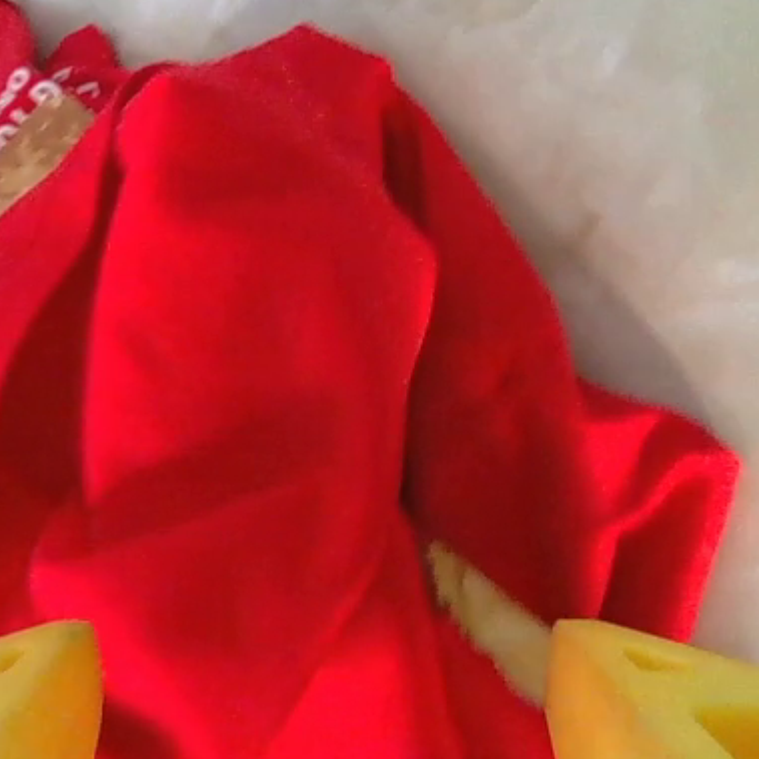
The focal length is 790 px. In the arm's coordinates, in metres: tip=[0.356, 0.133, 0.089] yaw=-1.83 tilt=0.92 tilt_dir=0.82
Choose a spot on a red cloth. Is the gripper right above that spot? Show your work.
Red cloth: at (249, 359)
Where the gripper would land: (579, 559)
Error right in the image ≈ -0.024 m
Error up in the image ≈ 0.034 m
Image right, in the arm's axes = (cos(yaw), sin(yaw)) = (cos(-1.83), sin(-1.83)) = (-0.256, -0.967)
Image up, in the arm's axes = (-sin(yaw), cos(yaw)) = (0.967, -0.256)
Move = error right × image right + error up × image up = -0.024 × (-0.256, -0.967) + 0.034 × (0.967, -0.256) = (0.039, 0.015) m
Goal = tip + move = (0.356, 0.133) + (0.039, 0.015) = (0.395, 0.148) m
Distance to move = √(0.039² + 0.015²) = 0.042 m
Lined up (within 0.02 m)? 0.042 ≥ 0.02, so no
